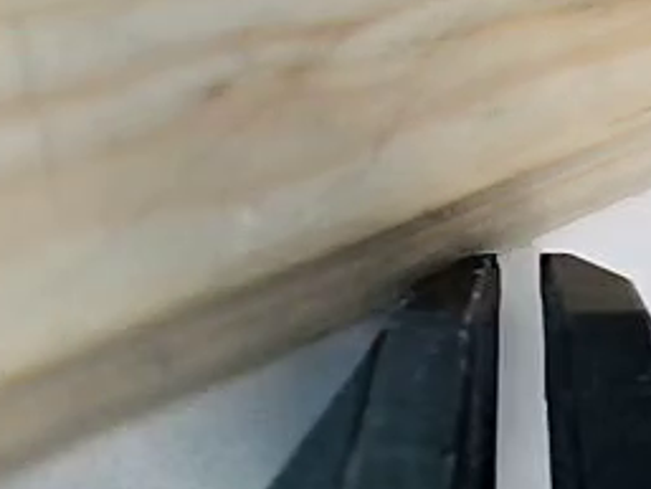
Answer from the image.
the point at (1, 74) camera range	0.082 m
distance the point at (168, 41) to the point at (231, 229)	0.020 m
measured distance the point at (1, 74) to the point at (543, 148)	0.054 m
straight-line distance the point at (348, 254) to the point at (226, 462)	0.030 m
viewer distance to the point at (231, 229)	0.079 m
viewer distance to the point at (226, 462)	0.093 m
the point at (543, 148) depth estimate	0.083 m
